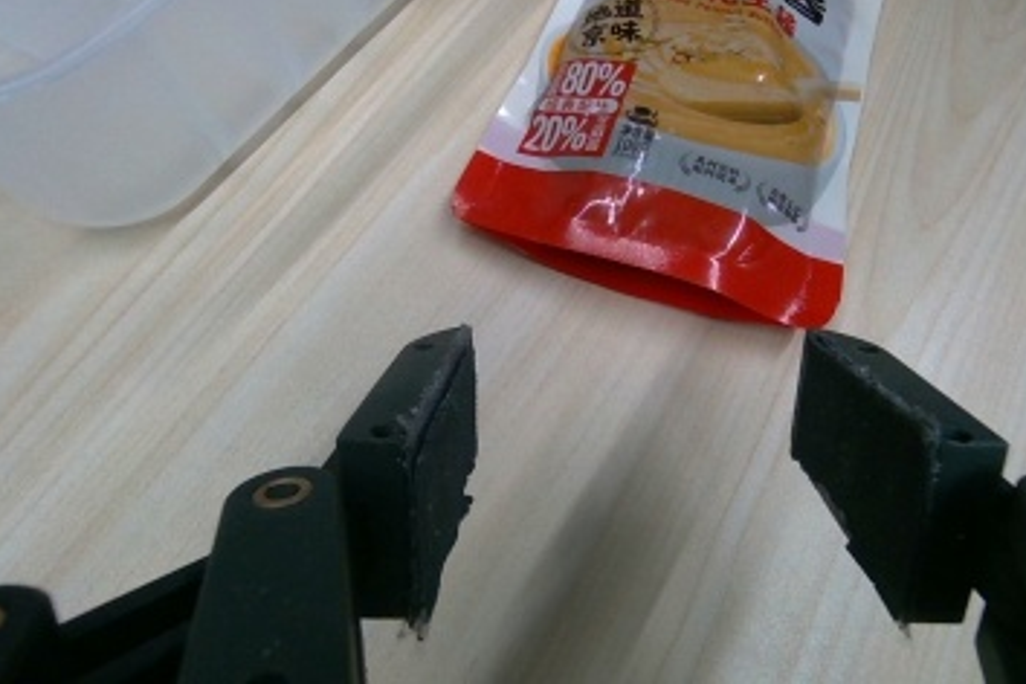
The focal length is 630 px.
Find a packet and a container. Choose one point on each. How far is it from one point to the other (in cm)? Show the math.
Packet: at (656, 169), depth ≈ 13.9 cm
Container: at (137, 82), depth ≈ 11.3 cm
Difference in the image plane ≈ 9.8 cm
Depth difference = 13.9 - 11.3 = 2.6 cm
Distance = √(difference in the image plane² + depth difference²) = √(9.8² + 2.6²) = 10.1 cm
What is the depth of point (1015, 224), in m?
0.166
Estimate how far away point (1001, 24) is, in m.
0.198
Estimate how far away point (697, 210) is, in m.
0.136
